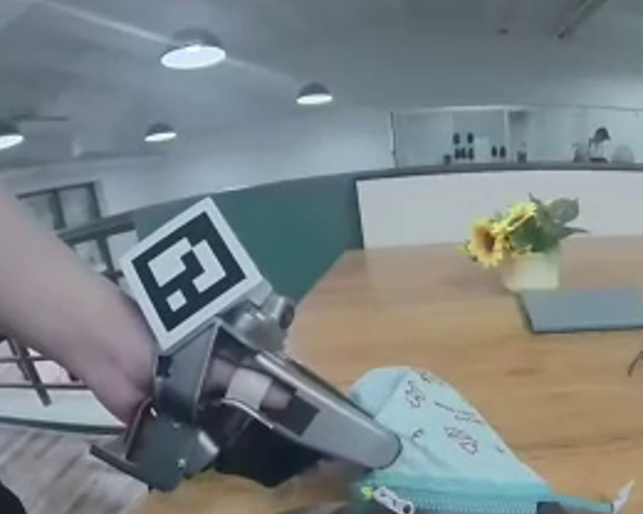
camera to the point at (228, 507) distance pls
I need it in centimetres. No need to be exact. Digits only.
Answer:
29
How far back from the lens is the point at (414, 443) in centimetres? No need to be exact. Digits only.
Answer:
23
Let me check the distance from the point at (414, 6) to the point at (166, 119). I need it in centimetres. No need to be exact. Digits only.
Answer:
352
